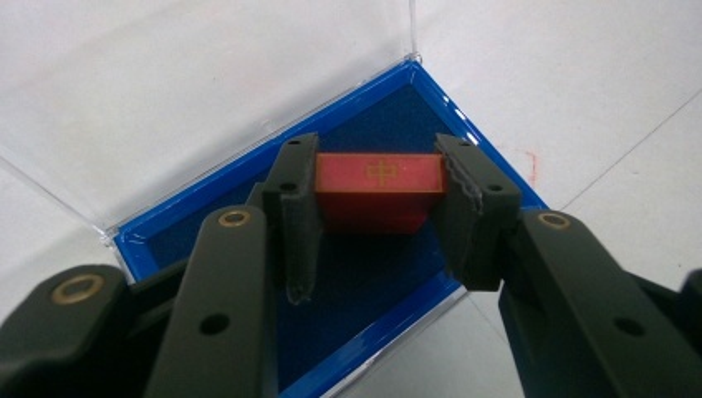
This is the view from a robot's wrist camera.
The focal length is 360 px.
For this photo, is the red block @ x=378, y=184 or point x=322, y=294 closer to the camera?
I'd say the red block @ x=378, y=184.
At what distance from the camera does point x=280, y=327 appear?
That's 4.5 in.
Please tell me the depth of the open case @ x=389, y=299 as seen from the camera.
I'd say 4.6 in.
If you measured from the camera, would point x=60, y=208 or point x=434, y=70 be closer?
Point x=60, y=208 is nearer.
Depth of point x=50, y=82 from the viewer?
Around 6.3 in.
